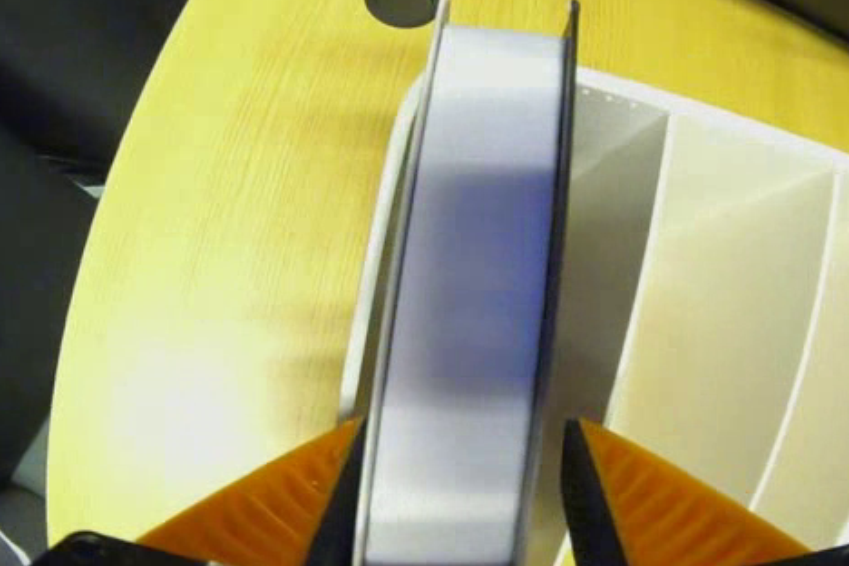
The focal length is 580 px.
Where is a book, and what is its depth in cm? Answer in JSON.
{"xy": [467, 298], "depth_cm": 12.7}
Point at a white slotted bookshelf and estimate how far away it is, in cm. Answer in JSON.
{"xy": [775, 314], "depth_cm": 21.5}
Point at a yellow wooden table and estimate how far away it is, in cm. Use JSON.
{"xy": [229, 225], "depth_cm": 29.8}
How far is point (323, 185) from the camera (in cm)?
31.9
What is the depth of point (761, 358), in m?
0.215
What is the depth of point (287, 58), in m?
0.334
